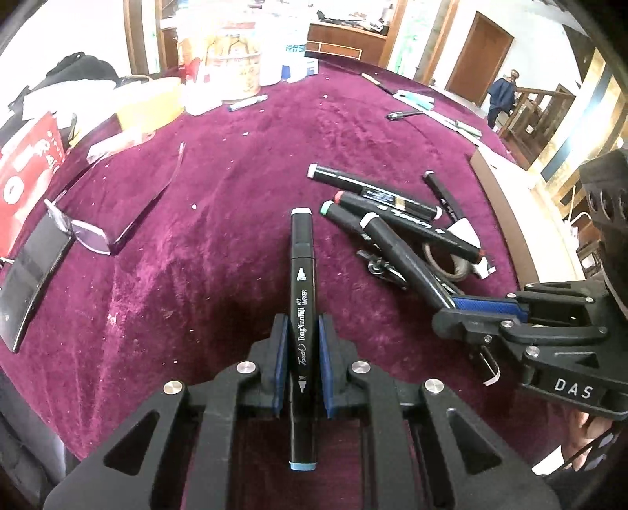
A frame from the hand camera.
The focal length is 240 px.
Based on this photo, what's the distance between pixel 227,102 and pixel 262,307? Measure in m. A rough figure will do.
0.32 m
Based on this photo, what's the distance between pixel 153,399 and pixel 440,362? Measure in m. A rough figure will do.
0.19 m
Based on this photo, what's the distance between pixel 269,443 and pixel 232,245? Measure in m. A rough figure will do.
0.15 m
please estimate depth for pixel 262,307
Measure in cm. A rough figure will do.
16 cm
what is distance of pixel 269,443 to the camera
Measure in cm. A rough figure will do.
12 cm
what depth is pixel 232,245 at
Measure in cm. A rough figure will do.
19 cm
